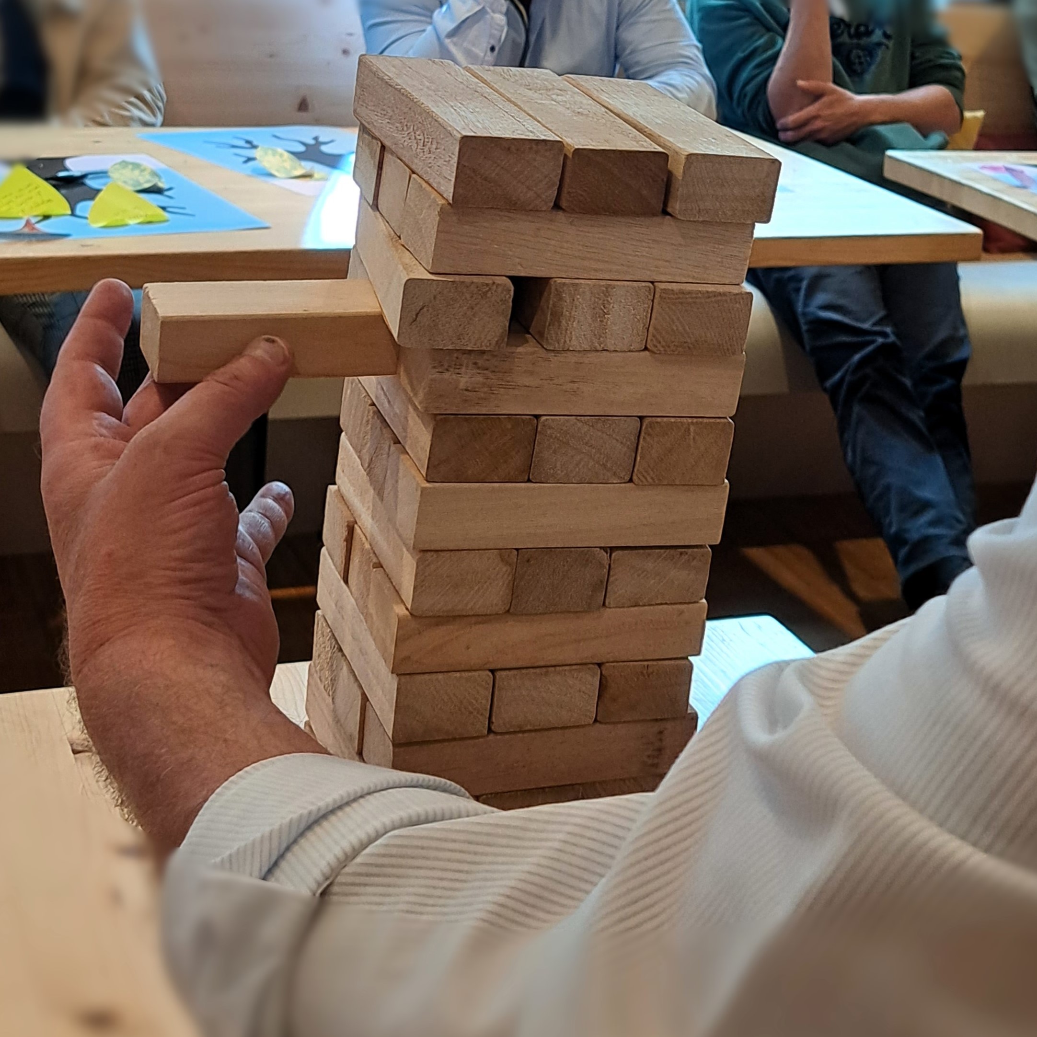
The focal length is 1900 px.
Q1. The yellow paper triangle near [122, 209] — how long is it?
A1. 0.10 meters

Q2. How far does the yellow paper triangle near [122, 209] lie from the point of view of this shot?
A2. 2.42 meters

